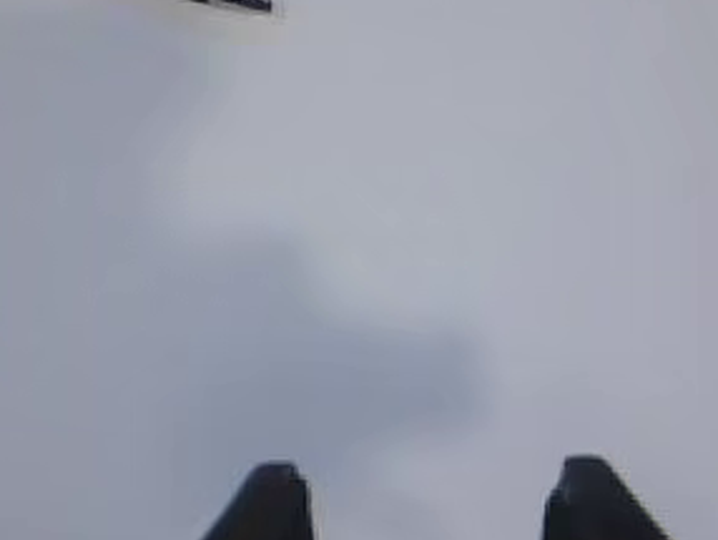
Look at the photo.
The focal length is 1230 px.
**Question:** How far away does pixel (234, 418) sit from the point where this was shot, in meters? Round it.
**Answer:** 0.31 m

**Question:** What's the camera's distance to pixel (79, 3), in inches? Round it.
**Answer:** 13 in

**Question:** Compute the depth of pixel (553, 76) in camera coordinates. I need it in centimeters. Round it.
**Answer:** 34 cm

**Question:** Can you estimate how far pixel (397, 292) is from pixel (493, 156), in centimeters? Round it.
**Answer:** 5 cm

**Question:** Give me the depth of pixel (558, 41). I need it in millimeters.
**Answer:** 337 mm

